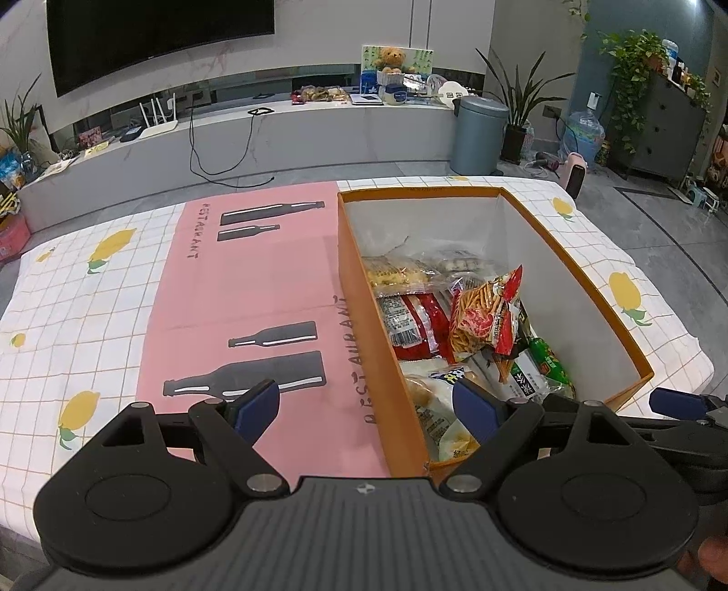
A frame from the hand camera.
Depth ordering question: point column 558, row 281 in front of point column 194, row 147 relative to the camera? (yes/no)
Yes.

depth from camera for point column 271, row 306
38.2 centimeters.

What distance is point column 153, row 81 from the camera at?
115.1 centimeters.

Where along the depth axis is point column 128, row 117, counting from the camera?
122.4 centimeters.

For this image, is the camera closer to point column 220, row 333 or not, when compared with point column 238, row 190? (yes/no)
Yes.

